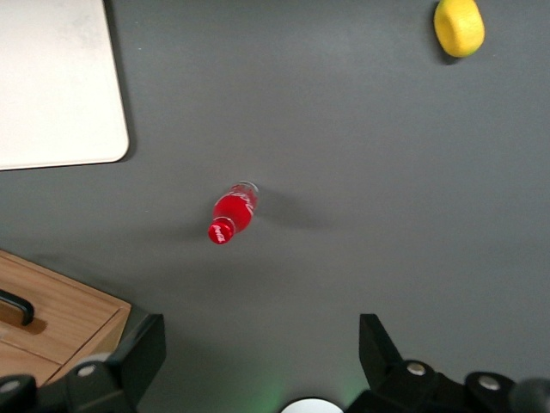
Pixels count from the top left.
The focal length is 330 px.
Q: How much distance separates the camera from pixel [250, 96]?
1. 136 centimetres
2. 84 centimetres
3. 221 centimetres
4. 52 centimetres
A: 4
Q: How far does the camera sit from pixel [204, 245]?
1. 59 centimetres
2. 32 centimetres
A: 1
Q: I'm checking: pixel [422, 240] further than 30 centimetres from the camera?
1. Yes
2. No
A: 1
Q: What's the distance from my viewpoint to pixel [91, 159]?
1. 246 centimetres
2. 55 centimetres
3. 522 centimetres
4. 116 centimetres
A: 2
Q: Checking: how far is pixel [485, 309] from my camera right now?
1. 175 centimetres
2. 123 centimetres
3. 87 centimetres
4. 61 centimetres
A: 4
